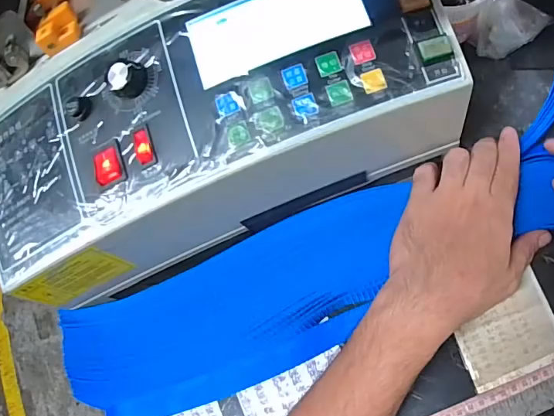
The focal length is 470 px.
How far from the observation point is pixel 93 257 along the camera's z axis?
0.354 m

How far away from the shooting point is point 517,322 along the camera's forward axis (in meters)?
0.344

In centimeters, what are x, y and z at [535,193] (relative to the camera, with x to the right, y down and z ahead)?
(21.7, -1.5, 35.8)

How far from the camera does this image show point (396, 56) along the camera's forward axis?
302 millimetres

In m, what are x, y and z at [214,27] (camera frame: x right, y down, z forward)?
(-0.052, -0.127, 0.322)

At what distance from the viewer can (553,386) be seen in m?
0.316

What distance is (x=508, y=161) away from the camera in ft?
1.172

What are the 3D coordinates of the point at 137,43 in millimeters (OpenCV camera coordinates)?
(-110, -119, 327)

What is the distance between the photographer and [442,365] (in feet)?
1.161

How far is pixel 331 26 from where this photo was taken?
309 mm

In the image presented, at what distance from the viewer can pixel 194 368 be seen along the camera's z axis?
37.6cm

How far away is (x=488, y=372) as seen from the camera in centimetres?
33.6
